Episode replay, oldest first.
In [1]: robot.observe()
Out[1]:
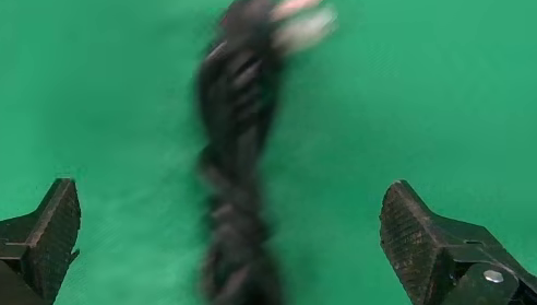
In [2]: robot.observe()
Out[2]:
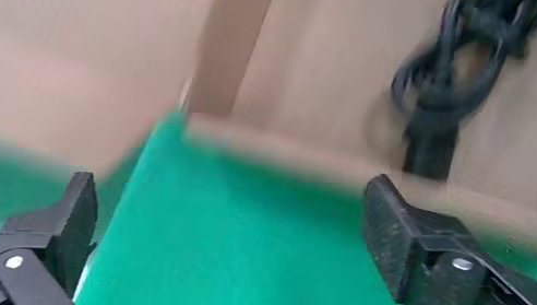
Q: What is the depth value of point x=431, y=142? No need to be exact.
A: about 241 mm
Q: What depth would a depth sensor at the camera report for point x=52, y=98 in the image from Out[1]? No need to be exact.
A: about 202 mm
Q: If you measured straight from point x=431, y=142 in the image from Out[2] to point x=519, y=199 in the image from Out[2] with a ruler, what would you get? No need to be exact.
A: about 50 mm
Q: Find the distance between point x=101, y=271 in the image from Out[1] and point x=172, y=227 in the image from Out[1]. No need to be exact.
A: about 39 mm
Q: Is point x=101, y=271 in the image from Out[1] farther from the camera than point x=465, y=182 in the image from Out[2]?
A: no
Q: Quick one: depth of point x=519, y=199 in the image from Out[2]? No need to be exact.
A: about 245 mm
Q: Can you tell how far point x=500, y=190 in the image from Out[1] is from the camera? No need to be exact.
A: about 221 mm
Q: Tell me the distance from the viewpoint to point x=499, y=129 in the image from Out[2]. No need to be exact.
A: about 252 mm
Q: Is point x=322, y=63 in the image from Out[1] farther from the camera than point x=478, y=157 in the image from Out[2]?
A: no
